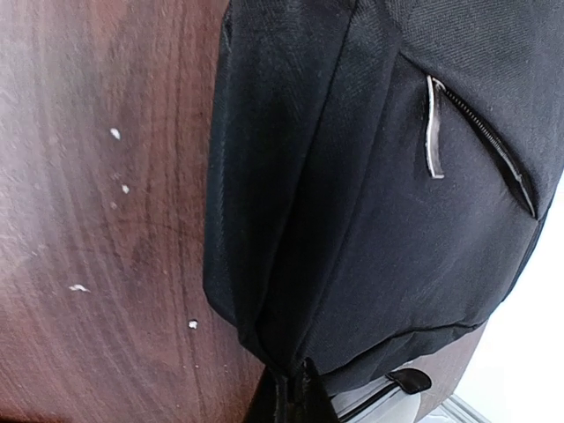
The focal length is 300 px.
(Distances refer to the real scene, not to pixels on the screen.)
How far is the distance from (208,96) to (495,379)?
0.58 metres

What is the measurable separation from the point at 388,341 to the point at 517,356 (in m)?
0.35

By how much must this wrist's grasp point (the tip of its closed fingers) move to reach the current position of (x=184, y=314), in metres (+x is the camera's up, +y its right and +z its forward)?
(0.005, -0.050, 0.039)

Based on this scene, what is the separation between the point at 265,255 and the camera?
5.08 inches

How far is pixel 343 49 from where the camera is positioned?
0.11 m

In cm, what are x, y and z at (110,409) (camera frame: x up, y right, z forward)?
(-11.5, -10.1, 12.5)

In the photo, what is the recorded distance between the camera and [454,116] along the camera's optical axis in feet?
0.52

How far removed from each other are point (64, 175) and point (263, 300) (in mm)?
101

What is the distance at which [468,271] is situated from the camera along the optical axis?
21.9cm

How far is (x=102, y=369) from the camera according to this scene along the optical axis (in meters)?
0.12

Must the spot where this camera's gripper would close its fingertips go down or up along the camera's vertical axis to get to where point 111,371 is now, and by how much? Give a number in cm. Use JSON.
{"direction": "down", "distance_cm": 2.9}

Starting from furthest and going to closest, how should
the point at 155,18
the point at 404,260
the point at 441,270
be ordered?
1. the point at 441,270
2. the point at 404,260
3. the point at 155,18

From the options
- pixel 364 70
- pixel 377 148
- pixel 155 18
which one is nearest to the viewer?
pixel 155 18

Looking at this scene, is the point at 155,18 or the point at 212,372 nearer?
the point at 155,18

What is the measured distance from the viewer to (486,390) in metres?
0.39

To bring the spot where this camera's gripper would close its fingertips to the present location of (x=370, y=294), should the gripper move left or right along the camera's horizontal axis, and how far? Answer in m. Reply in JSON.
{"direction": "right", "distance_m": 0.050}

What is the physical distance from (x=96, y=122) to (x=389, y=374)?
9.64 inches

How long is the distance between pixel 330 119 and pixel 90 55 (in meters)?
0.10

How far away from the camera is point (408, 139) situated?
15.0 centimetres

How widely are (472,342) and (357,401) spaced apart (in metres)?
0.31

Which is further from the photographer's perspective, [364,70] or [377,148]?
[377,148]

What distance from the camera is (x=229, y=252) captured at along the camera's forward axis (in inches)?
4.81

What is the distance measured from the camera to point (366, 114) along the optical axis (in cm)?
12.7

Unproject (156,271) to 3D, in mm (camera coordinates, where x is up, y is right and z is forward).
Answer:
(-27, -56, 120)

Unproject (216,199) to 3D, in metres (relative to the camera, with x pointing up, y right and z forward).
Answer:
(0.004, -0.028, 0.116)

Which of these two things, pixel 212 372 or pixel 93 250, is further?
pixel 212 372

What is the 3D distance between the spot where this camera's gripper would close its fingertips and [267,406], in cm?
2.9
